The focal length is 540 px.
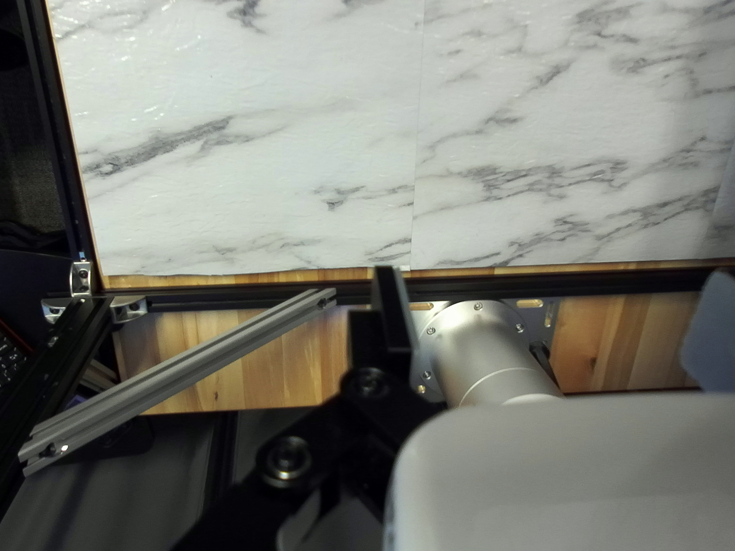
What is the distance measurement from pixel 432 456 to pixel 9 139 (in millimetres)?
1524

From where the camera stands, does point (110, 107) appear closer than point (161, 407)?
Yes

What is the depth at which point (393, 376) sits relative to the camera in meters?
0.106

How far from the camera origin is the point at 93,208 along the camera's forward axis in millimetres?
483

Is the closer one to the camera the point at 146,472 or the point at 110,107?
the point at 110,107

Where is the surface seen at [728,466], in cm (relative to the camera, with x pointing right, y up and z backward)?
(4.4, -2.4, -7.0)

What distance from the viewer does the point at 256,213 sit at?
509mm

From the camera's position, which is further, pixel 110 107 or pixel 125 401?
pixel 110 107

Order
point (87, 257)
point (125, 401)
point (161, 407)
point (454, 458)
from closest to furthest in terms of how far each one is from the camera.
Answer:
point (454, 458)
point (125, 401)
point (87, 257)
point (161, 407)

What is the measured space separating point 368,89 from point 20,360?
1.992ft

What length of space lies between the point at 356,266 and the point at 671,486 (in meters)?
0.484

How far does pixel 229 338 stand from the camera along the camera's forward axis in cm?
44.4

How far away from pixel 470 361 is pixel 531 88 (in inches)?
9.94

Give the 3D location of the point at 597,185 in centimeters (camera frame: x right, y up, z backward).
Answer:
(22.4, 8.8, -54.8)

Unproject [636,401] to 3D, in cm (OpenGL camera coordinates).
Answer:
(3.8, -1.8, -8.1)

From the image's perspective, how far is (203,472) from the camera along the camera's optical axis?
96.8 centimetres

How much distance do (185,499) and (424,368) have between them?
57.6cm

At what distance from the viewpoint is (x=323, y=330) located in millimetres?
578

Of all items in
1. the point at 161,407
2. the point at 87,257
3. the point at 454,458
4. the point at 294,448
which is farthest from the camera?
the point at 161,407

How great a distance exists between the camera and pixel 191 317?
0.546m

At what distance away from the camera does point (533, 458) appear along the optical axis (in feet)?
0.231

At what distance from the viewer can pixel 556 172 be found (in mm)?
536

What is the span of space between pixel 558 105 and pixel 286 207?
0.267 meters
